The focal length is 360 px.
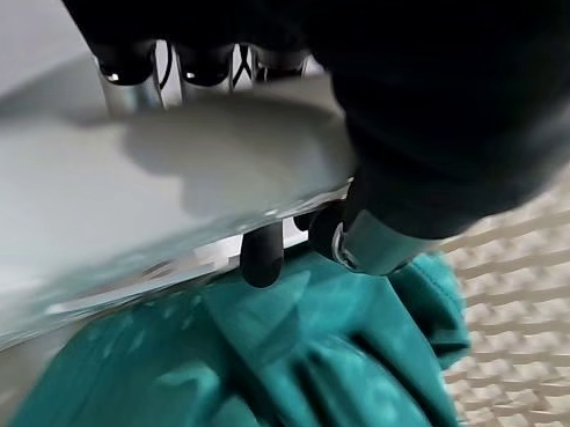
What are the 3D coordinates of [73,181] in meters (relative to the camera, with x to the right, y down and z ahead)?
(-0.042, -0.006, 0.069)

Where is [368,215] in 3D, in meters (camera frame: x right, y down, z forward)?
(0.020, 0.001, 0.090)

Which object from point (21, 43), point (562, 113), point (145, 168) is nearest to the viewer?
point (562, 113)

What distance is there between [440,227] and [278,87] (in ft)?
0.18

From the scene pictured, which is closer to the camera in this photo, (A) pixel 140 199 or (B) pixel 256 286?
(A) pixel 140 199

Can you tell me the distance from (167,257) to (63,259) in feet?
0.07

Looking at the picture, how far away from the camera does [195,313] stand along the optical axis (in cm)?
14.5

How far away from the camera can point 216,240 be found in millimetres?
86

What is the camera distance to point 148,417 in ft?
0.36

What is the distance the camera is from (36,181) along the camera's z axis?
0.07 metres

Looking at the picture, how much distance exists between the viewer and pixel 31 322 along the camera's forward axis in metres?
0.09

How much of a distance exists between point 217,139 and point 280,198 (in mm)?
21

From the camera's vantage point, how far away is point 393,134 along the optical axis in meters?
0.06

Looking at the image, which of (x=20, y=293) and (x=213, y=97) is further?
(x=213, y=97)

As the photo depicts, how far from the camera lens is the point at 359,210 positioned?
92mm

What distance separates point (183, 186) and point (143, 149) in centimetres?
1.2

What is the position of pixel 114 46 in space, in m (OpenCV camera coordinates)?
(-0.041, -0.040, 0.086)

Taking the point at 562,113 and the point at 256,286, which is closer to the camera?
the point at 562,113

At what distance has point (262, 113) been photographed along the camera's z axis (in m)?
0.09

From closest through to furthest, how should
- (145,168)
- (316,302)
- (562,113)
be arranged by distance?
(562,113), (145,168), (316,302)

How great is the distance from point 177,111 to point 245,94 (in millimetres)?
19

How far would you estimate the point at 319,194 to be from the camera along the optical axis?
0.10 meters
